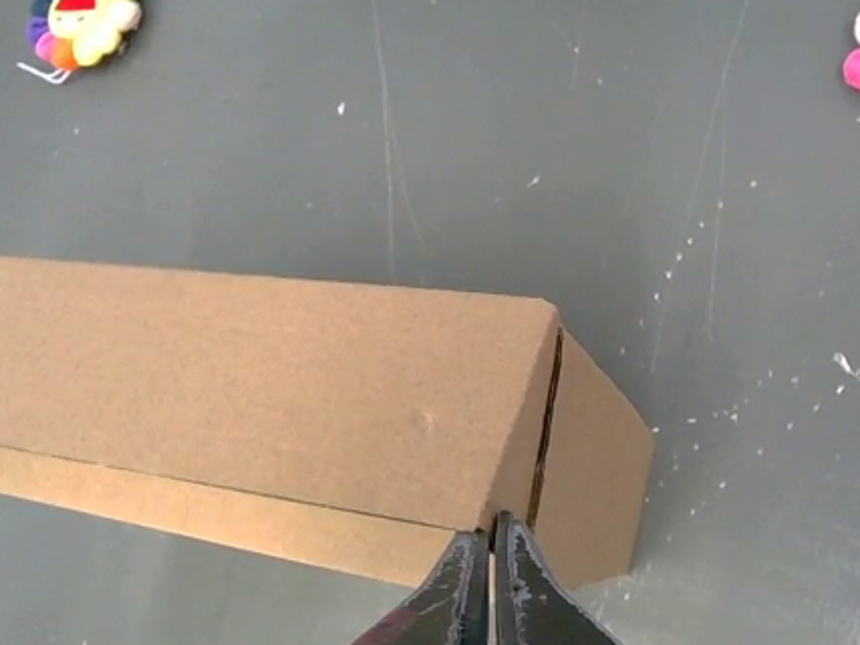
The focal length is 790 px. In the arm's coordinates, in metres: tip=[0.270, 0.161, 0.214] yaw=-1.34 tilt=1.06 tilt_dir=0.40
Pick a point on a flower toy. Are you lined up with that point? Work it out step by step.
Flower toy: pixel (85, 9)
Spot straight below the gripper: (590, 543)
Error right in the picture: about -0.289 m
Error up in the picture: about 0.292 m
Picture right, in the arm's axes = (cos(yaw), sin(yaw)) = (cos(-1.34), sin(-1.34)) = (0.229, -0.973)
Picture up, in the arm's axes = (-sin(yaw), cos(yaw)) = (0.973, 0.229)
Move = error right * picture right + error up * picture up = -0.289 * (0.229, -0.973) + 0.292 * (0.973, 0.229) = (0.218, 0.348) m
New position = tip + move = (0.270, 0.161) + (0.218, 0.348) = (0.488, 0.509) m
Length of the move = sqrt(0.218^2 + 0.348^2) = 0.411 m
Lined up (within 0.02 m)? 0.411 >= 0.02, so no
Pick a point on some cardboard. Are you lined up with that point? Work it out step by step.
Cardboard: pixel (333, 426)
Spot straight below the gripper: (590, 543)
Error right in the picture: about -0.039 m
Error up in the picture: about 0.025 m
Picture right, in the arm's axes = (cos(yaw), sin(yaw)) = (cos(-1.34), sin(-1.34)) = (0.229, -0.973)
Picture up, in the arm's axes = (-sin(yaw), cos(yaw)) = (0.973, 0.229)
Move = error right * picture right + error up * picture up = -0.039 * (0.229, -0.973) + 0.025 * (0.973, 0.229) = (0.015, 0.044) m
New position = tip + move = (0.270, 0.161) + (0.015, 0.044) = (0.285, 0.205) m
Length of the move = sqrt(0.015^2 + 0.044^2) = 0.046 m
Lined up (within 0.02 m)? 0.046 >= 0.02, so no
